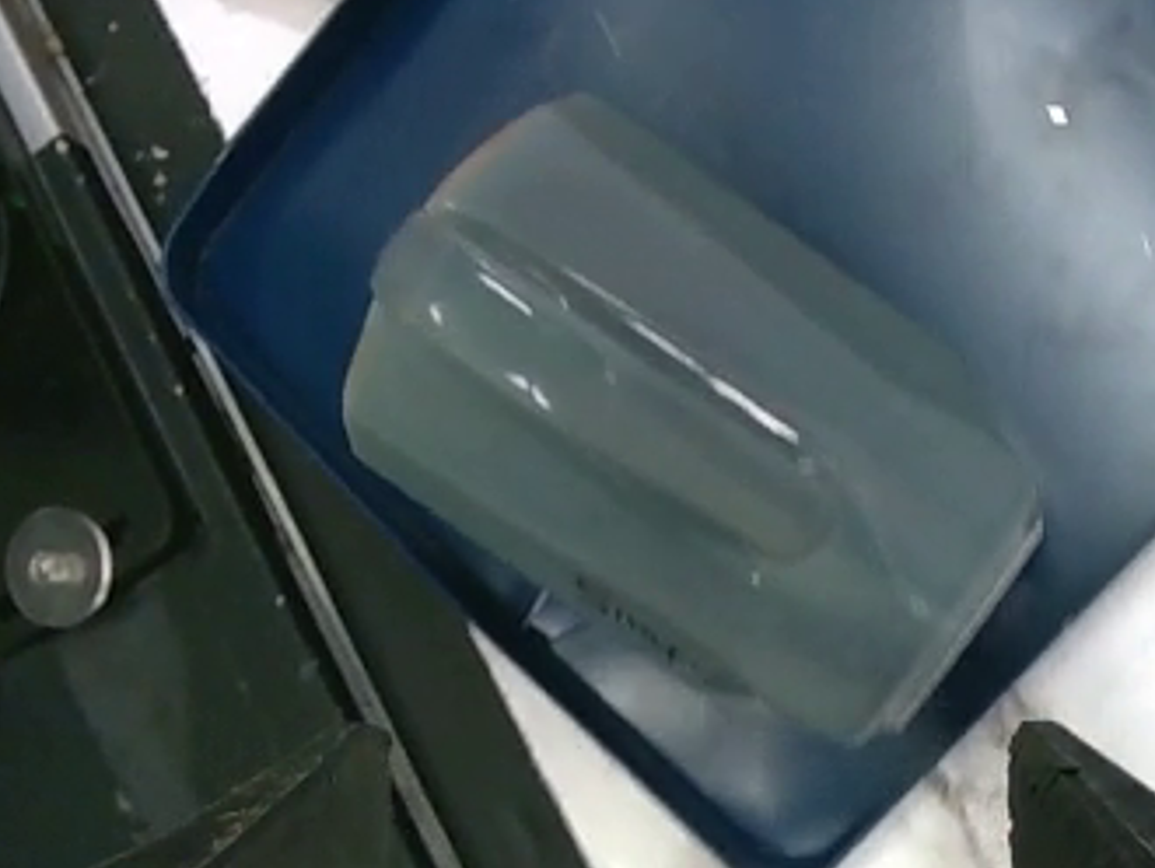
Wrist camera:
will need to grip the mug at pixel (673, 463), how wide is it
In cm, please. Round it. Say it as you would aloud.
Eight centimetres.
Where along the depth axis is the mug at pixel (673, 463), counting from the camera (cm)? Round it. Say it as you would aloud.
Twenty-two centimetres.
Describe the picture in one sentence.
A clear, greenish-grey container with a handle lies on its side in a blue tray, beside a black surface with a round metallic knob-like disc.
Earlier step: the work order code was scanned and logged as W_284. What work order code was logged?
The logged work order code was W_284.
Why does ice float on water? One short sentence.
Ice floats because it is less dense than liquid water.
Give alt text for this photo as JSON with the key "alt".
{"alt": "A see-through container with a handle lying in a blue tray"}
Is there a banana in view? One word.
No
